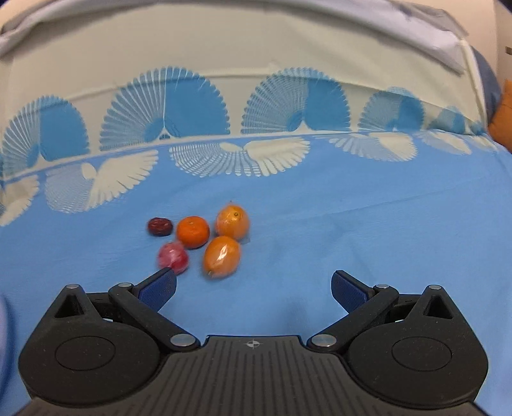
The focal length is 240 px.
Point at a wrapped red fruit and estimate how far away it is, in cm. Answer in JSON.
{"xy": [173, 256], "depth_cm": 21.9}
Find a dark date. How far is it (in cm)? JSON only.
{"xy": [159, 226], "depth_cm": 26.5}
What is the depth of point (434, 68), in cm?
49.9
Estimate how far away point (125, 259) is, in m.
0.240
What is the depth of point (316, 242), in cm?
25.2
